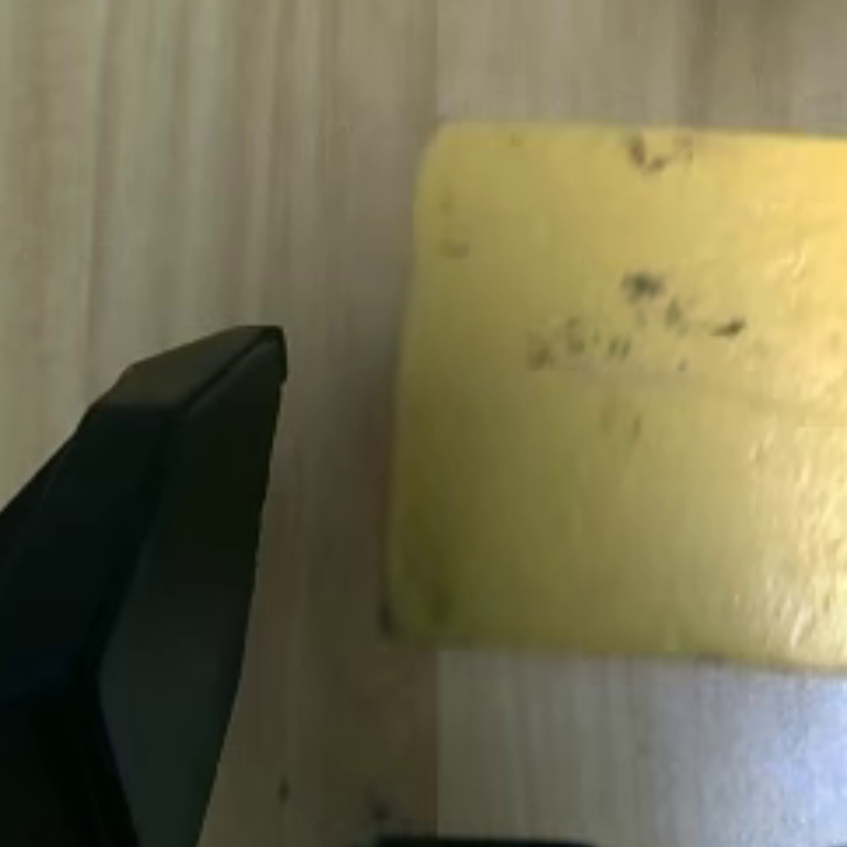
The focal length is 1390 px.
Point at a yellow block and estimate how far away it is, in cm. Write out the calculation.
Location: (673, 393)
Edges: (648, 656), (675, 128)
Apparent size = sqrt((675 - 648)^2 + (656 - 128)^2) = 529 px
Real size: about 4.0 cm
Distance from the camera = focal length * real size / apparent size = 1390 * 4.0 / 529 = 10.5 cm
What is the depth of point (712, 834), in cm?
21.0
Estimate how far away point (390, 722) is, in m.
0.21
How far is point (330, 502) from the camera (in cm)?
22.2
